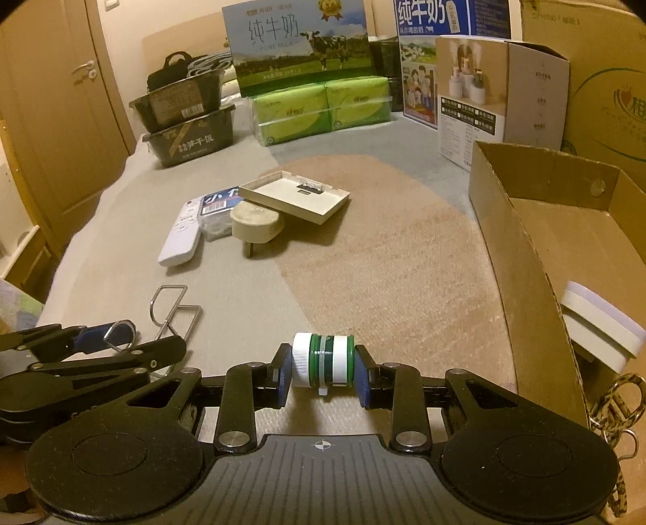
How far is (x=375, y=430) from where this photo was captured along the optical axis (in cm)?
14.7

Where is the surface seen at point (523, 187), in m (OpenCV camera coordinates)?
(0.223, -0.103, 0.270)

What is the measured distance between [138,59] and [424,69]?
153.6 centimetres

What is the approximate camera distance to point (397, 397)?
76 mm

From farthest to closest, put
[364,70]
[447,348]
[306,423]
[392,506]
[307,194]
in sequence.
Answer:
[364,70]
[307,194]
[447,348]
[306,423]
[392,506]

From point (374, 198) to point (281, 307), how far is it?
0.170 meters

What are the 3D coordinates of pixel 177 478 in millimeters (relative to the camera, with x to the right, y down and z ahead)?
(-26, 36, 42)

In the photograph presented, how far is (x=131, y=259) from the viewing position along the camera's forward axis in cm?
30.4

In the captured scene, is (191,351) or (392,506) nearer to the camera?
(392,506)

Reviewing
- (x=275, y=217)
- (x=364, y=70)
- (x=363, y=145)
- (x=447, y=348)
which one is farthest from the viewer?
(x=364, y=70)

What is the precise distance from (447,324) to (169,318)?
8.37 inches

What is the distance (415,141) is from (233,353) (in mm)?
426

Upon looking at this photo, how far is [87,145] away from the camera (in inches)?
48.75

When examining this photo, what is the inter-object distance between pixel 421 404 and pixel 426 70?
0.565 m

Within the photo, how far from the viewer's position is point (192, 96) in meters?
0.468

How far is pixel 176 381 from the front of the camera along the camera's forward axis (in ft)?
0.265

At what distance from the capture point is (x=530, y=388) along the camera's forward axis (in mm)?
126

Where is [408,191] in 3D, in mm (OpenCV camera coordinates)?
(99, -100, 323)

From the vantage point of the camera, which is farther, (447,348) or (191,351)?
(191,351)

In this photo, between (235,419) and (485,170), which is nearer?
(235,419)

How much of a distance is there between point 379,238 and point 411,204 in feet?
0.227

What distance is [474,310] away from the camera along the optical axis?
0.193m

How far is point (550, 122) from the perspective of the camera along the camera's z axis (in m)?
0.256
